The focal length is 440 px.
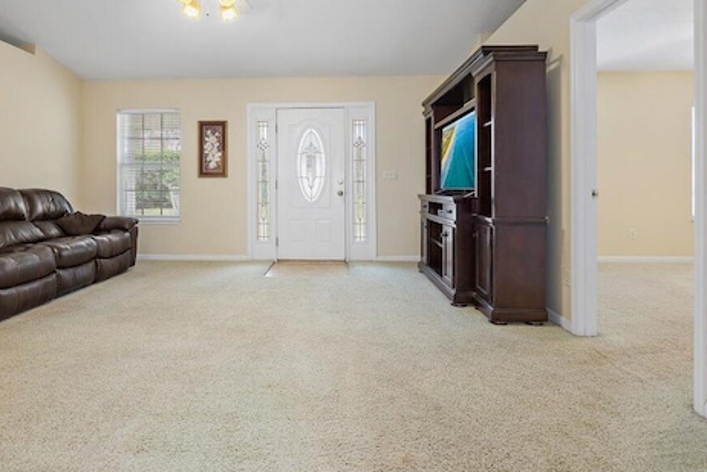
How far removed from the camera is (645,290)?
14.1 feet

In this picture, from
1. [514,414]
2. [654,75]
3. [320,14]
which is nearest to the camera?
[514,414]

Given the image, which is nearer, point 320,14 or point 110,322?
point 110,322

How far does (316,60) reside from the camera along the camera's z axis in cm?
536

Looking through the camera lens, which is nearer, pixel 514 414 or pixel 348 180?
pixel 514 414

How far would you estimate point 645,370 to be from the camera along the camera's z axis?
241 cm

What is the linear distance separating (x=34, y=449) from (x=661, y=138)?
22.7 feet

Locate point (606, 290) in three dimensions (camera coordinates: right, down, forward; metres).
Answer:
(2.33, 0.49, 4.29)

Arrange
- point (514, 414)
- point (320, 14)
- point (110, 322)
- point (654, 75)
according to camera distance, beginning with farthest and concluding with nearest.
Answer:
point (654, 75) > point (320, 14) > point (110, 322) > point (514, 414)

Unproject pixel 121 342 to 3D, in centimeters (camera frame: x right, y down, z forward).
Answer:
(-145, 66, 268)

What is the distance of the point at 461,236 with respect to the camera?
3626 millimetres

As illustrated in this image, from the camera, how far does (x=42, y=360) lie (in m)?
2.35

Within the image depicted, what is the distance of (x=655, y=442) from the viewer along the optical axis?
5.66 ft

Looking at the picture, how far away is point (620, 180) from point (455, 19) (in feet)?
10.2

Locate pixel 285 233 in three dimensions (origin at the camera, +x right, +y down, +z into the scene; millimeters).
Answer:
(-955, -40, 6023)

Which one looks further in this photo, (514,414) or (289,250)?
(289,250)

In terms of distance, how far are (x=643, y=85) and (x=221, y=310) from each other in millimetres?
5843

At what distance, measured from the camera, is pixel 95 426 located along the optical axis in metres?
1.70

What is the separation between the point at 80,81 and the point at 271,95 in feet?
8.63

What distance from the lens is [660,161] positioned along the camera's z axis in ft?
19.2

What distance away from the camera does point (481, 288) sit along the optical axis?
3.52 m

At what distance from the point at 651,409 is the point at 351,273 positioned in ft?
11.1

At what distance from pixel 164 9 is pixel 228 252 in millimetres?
3031
